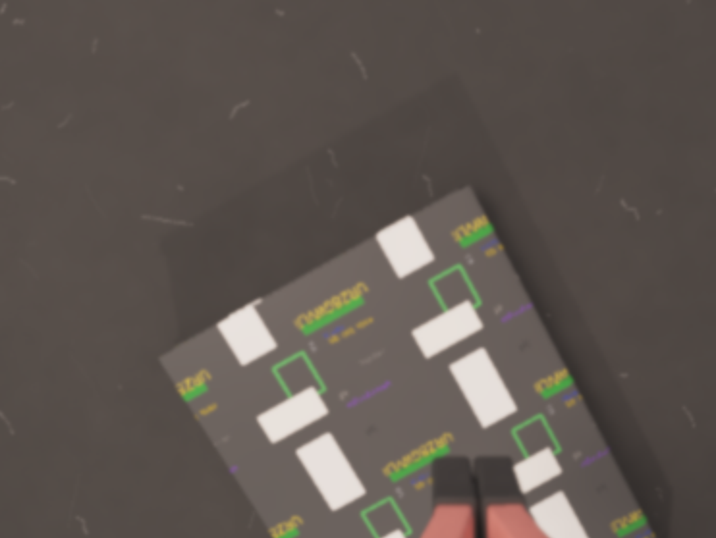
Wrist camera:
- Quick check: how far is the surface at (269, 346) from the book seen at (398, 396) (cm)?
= 4.8
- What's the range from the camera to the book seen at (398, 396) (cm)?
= 21.0
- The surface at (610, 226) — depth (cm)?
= 21.7
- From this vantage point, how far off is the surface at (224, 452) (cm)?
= 21.4
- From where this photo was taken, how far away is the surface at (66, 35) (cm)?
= 21.8
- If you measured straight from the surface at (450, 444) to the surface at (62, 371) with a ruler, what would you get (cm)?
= 14.5
